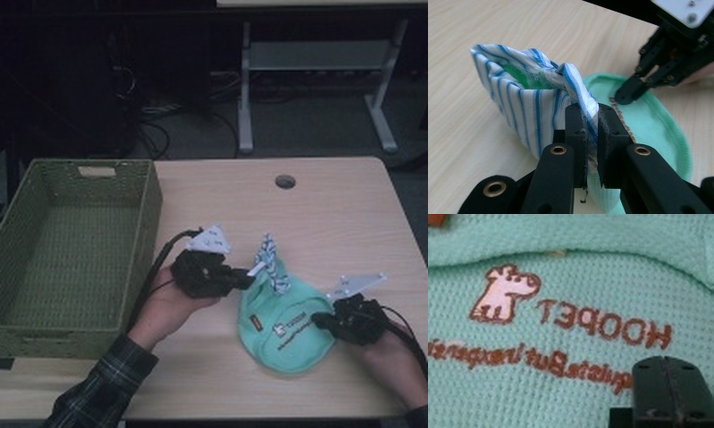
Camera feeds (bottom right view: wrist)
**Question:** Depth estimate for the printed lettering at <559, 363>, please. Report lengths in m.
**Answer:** The estimated depth of the printed lettering at <559, 363> from the camera is 0.122 m.

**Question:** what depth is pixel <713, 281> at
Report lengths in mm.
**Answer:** The camera is separated from pixel <713, 281> by 126 mm.

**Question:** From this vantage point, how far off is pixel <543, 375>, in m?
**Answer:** In camera coordinates, pixel <543, 375> has a depth of 0.121 m.

